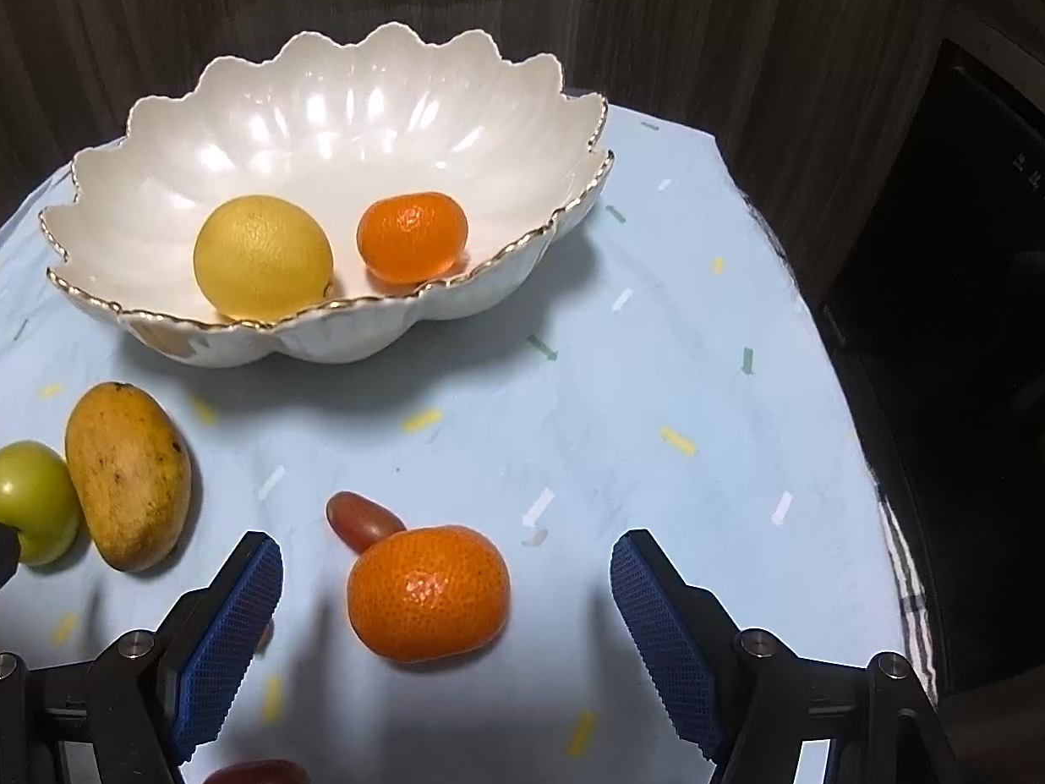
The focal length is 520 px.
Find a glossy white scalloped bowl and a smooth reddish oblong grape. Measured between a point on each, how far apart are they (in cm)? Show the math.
Glossy white scalloped bowl: pixel (332, 128), depth ≈ 30.4 cm
Smooth reddish oblong grape: pixel (360, 522), depth ≈ 16.2 cm
Offset across the image ≈ 22.0 cm
Depth offset = 30.4 - 16.2 = 14.2 cm
Total distance = √(offset across the image² + depth offset²) = √(22.0² + 14.2²) = 26.2 cm
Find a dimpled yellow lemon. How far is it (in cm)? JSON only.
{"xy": [261, 254], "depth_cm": 18.2}
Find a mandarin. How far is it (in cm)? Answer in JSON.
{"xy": [430, 590], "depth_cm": 12.3}
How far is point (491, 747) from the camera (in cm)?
12.9
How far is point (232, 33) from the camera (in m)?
0.416
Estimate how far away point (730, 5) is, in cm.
35.8
